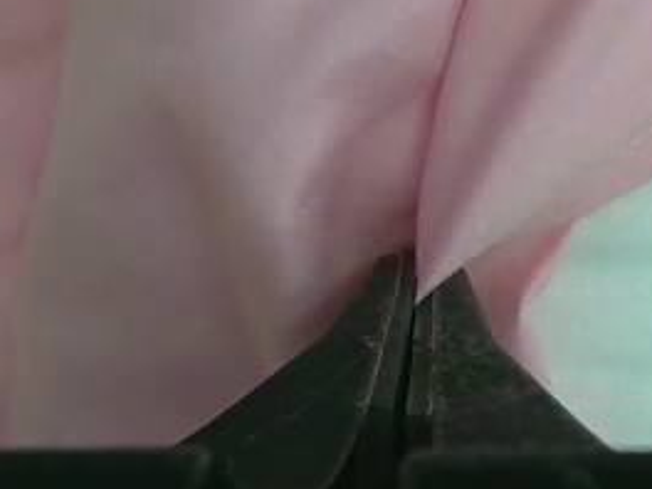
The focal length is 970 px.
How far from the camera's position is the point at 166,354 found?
17.4 centimetres

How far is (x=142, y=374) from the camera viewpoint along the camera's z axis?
0.179 m

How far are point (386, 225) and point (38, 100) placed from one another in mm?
91

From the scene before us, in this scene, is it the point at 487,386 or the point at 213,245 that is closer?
the point at 487,386

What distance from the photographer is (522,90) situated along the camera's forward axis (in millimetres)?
138

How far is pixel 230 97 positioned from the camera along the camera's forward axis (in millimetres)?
149

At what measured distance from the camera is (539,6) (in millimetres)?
140

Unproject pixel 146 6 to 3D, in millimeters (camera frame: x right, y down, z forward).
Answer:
(-29, -39, 160)

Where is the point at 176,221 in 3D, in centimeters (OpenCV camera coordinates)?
(-2.4, -0.4, 16.5)

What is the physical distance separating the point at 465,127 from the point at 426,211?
0.045 ft

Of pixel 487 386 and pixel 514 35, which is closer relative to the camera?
pixel 487 386

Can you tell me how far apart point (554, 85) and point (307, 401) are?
6.9 centimetres

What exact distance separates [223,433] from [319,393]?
0.46 inches

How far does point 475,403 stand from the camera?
88mm

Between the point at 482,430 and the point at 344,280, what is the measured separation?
72 millimetres

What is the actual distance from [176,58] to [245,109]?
16 millimetres

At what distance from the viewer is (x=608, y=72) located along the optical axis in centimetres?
14.0

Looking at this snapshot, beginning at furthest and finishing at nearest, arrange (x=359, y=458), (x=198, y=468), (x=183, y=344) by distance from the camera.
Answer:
(x=183, y=344) → (x=359, y=458) → (x=198, y=468)

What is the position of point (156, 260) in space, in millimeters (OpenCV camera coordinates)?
(-28, 2, 170)

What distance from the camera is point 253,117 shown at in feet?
0.484

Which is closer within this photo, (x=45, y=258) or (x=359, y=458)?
(x=359, y=458)

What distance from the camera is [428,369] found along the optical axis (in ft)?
0.321

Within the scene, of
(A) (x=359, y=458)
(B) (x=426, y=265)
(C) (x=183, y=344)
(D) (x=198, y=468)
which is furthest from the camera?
(C) (x=183, y=344)
